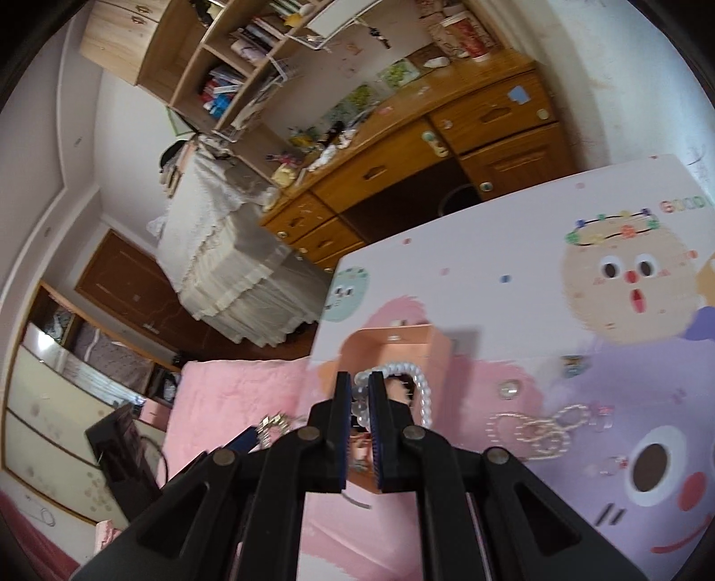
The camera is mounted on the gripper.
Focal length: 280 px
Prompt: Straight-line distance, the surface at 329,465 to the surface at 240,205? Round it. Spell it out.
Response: one hundred thirty-three centimetres

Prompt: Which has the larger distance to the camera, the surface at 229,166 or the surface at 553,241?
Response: the surface at 229,166

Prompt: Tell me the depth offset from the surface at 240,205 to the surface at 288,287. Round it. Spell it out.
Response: nineteen centimetres

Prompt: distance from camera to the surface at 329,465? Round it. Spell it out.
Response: seven centimetres

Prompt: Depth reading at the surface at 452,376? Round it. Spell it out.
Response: twenty-seven centimetres

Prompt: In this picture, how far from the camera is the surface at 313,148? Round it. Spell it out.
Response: one hundred nineteen centimetres

